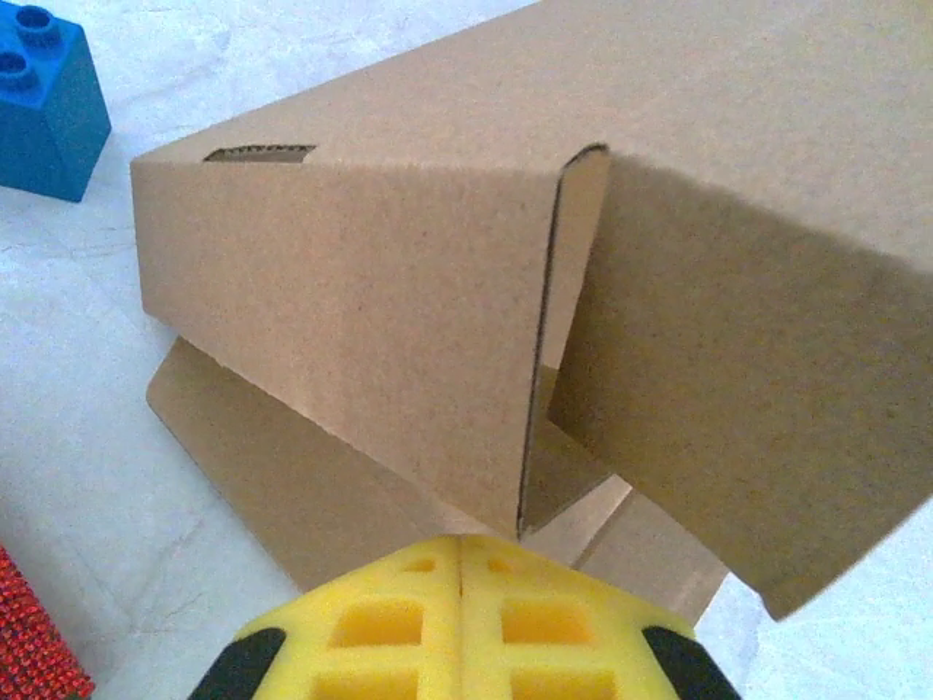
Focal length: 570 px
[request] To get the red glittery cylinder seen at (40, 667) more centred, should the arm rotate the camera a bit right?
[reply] No
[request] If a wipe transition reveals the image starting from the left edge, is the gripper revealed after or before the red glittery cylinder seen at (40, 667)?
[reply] After
